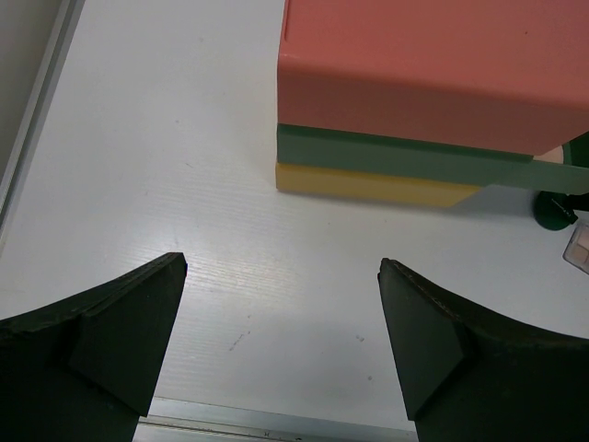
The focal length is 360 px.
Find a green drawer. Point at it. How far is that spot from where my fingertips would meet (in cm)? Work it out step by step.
Where the fingertips would meet: pixel (279, 265), depth ~ 14.9 cm
Green drawer: pixel (304, 146), depth ~ 28.3 cm
Forward = object depth - fingertip depth = 28.3 - 14.9 = 13.4 cm
Right of the fingertips ~ 1.4 cm
Down from the fingertips ~ -7.7 cm
Distance = sqrt(forward**2 + right**2 + down**2) = sqrt(13.4**2 + 1.4**2 + (-7.7)**2) = 15.5 cm
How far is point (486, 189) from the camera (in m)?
0.423
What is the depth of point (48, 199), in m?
0.392
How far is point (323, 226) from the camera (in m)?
0.401
